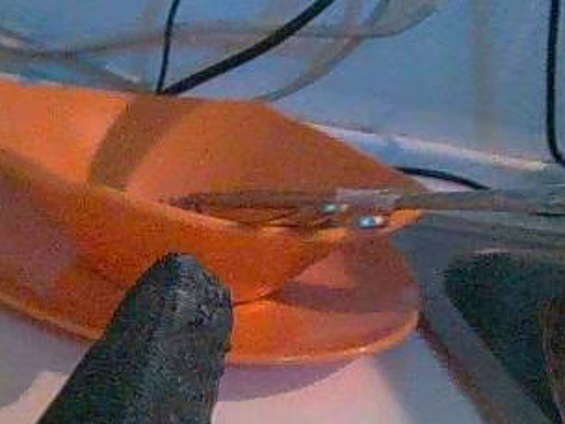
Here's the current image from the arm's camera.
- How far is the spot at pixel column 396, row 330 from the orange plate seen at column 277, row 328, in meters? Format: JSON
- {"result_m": 0.050}
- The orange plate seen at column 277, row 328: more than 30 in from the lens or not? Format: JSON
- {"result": false}
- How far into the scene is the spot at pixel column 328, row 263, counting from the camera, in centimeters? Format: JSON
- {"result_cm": 38.0}
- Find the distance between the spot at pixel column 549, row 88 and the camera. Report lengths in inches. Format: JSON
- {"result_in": 19.0}
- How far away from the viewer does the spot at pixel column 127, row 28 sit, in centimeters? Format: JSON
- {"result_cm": 48.3}
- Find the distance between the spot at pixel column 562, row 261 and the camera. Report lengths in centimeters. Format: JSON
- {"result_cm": 50.1}
